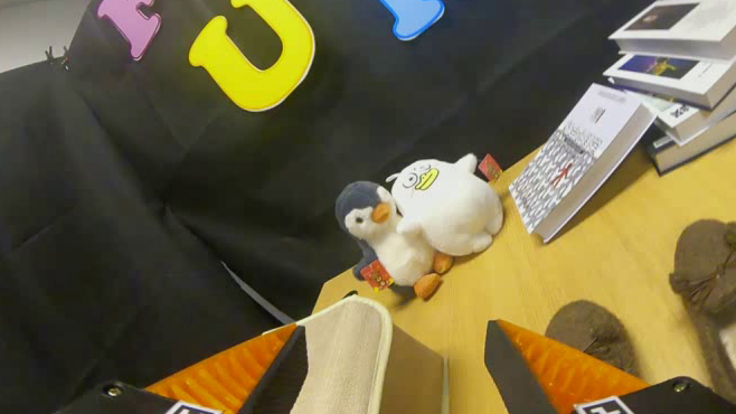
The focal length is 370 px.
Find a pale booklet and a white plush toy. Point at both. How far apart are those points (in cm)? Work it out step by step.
Pale booklet: at (603, 128), depth ≈ 45.4 cm
White plush toy: at (449, 203), depth ≈ 56.9 cm
Gap across the image ≈ 24.3 cm
Depth gap = 56.9 - 45.4 = 11.5 cm
Distance = √(gap across the image² + depth gap²) = √(24.3² + 11.5²) = 26.9 cm
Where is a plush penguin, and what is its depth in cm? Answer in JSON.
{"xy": [369, 217], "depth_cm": 57.8}
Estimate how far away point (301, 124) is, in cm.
79.4
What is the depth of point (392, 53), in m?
0.684
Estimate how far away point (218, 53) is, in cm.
74.3
